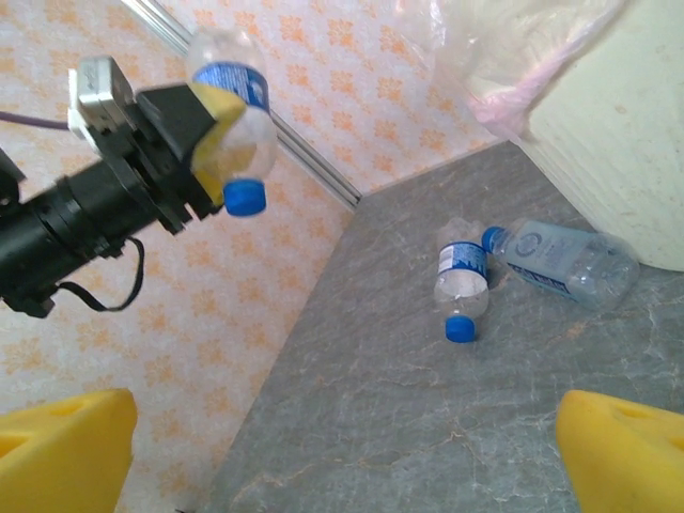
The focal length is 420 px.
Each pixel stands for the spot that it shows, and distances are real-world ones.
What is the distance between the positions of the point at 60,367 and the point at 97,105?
0.554 m

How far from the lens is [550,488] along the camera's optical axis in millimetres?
316

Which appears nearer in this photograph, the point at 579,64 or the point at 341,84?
the point at 579,64

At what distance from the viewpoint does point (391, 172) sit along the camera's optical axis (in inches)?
35.78

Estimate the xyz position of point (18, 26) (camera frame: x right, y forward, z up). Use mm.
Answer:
(-537, 681, 372)

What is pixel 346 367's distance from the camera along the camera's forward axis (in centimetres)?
60.4

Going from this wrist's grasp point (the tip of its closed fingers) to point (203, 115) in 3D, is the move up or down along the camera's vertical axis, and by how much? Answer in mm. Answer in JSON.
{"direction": "up", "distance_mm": 125}

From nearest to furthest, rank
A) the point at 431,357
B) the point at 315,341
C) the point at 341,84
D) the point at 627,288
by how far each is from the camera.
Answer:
the point at 627,288 < the point at 431,357 < the point at 315,341 < the point at 341,84

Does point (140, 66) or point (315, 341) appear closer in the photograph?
point (315, 341)

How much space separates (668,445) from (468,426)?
36.6 cm

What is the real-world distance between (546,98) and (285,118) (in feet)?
2.419

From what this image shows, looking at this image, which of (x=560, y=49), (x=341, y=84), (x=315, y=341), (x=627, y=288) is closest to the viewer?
(x=560, y=49)

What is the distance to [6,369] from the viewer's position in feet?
1.996

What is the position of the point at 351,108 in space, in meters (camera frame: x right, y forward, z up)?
(0.009, 0.809, 0.280)

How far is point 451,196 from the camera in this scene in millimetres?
680

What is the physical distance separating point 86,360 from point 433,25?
708 mm

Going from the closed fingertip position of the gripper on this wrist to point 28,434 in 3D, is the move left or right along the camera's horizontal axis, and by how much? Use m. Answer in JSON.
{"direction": "left", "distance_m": 0.054}

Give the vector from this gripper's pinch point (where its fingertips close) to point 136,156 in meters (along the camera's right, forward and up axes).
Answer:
(-0.135, 0.173, 0.097)

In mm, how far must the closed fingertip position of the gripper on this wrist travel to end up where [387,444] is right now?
411

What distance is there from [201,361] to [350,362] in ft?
1.063

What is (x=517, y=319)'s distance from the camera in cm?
43.5

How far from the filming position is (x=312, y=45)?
0.728 m

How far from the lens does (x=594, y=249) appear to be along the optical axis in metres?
0.352

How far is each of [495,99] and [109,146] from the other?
0.818ft

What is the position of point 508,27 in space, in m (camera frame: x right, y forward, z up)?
(0.085, 0.218, 0.119)

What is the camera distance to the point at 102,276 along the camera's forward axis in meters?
0.699

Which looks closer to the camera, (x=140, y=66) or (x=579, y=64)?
(x=579, y=64)
